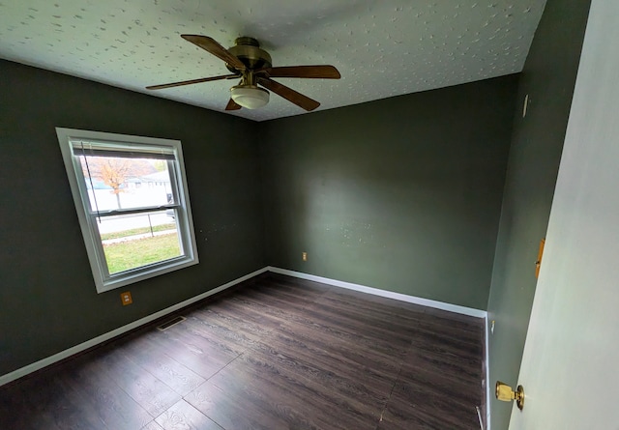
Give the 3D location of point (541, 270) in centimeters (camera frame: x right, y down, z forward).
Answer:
(62, 15, 62)

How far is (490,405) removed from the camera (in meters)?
1.40

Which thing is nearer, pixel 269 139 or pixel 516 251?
pixel 516 251

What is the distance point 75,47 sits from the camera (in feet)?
4.89

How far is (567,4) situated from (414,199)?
190 centimetres

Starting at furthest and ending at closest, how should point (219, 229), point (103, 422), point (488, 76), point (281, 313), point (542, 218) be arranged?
point (219, 229), point (281, 313), point (488, 76), point (103, 422), point (542, 218)

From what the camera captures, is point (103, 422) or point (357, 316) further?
point (357, 316)

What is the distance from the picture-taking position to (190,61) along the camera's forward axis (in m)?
1.69

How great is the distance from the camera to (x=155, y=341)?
7.20 ft

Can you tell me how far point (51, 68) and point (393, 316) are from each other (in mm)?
3660

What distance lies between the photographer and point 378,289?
2918 millimetres

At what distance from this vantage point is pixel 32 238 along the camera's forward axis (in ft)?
5.86

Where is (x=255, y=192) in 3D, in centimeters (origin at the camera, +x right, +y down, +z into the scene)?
(-83, -34, 359)

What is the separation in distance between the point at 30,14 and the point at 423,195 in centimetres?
307

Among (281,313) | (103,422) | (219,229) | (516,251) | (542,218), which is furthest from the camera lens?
(219,229)

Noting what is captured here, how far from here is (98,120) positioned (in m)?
2.05

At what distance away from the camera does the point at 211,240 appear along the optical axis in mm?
3025

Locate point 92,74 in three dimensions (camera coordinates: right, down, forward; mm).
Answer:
(-1761, -1138, 1889)

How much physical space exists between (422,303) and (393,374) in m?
1.15

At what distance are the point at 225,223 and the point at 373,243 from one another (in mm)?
1981

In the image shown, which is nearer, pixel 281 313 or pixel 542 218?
pixel 542 218

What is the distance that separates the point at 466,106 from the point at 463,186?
745 millimetres

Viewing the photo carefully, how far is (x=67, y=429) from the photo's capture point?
4.67 ft
